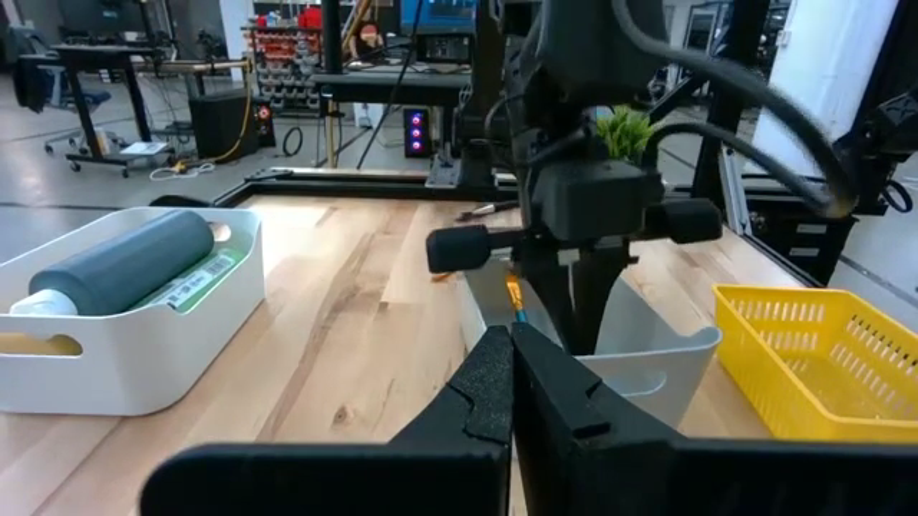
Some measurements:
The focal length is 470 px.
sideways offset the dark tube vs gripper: left: 259mm
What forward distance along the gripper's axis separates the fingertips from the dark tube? roughly 225mm
